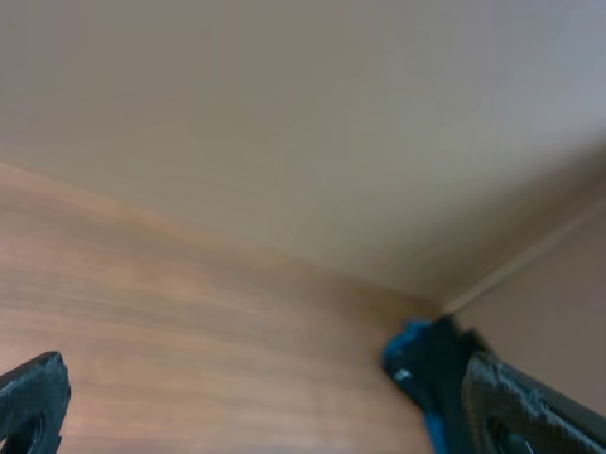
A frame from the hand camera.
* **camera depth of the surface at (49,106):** 0.52 meters
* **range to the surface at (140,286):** 0.55 meters
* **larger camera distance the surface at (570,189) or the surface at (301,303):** the surface at (570,189)
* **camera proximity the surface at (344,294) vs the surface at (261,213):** the surface at (261,213)
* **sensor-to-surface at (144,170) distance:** 0.62 meters
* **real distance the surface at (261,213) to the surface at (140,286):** 0.27 meters
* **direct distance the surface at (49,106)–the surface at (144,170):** 0.16 meters
